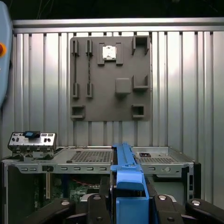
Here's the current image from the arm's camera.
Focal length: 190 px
> Which one's nearer, the disk at pixel <125, 163> or the grey fixture plate at pixel <109, 79>?
The disk.
> I'd like to know the width of the grey fixture plate at pixel <109, 79>. Measure in centimetres.
20.2 cm.
